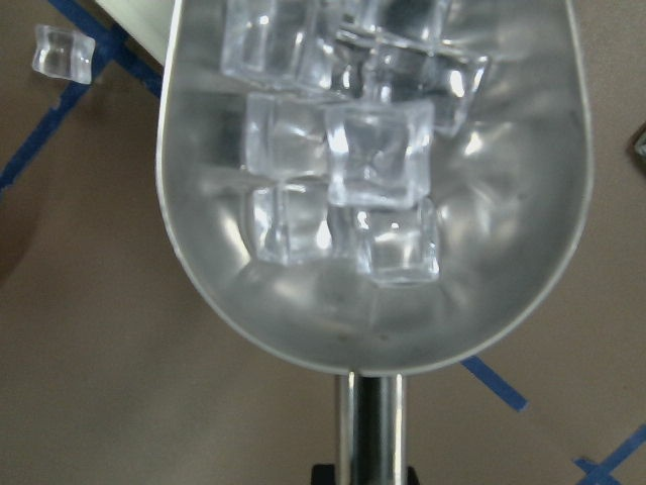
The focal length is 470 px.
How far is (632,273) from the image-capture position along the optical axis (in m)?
0.277

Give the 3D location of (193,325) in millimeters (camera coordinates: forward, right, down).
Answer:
(279, -78, 51)

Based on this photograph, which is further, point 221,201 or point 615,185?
point 615,185

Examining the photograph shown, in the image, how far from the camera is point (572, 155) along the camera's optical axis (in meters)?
0.113

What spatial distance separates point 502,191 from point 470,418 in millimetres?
225

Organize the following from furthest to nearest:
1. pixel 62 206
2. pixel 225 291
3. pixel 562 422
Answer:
1. pixel 562 422
2. pixel 62 206
3. pixel 225 291

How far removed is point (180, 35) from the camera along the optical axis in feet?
0.338

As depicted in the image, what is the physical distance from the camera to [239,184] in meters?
0.111

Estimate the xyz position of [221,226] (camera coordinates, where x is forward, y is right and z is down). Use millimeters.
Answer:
(107, -24, -3)

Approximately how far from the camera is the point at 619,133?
26.2 centimetres

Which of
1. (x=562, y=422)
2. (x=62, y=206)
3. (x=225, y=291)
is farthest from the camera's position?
(x=562, y=422)

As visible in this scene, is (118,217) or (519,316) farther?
(118,217)

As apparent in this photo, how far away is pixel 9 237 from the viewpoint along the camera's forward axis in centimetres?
26.8

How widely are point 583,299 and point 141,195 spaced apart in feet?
0.875

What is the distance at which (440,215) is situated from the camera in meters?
0.113

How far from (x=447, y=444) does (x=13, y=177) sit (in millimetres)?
304

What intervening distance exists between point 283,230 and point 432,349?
0.043m

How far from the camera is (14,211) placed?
10.44 inches

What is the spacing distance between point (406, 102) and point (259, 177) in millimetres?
40

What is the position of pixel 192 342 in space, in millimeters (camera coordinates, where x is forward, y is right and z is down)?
(281, -80, 61)

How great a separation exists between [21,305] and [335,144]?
0.827ft

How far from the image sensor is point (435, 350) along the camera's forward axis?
0.302ft

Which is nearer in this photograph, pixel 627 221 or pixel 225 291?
pixel 225 291
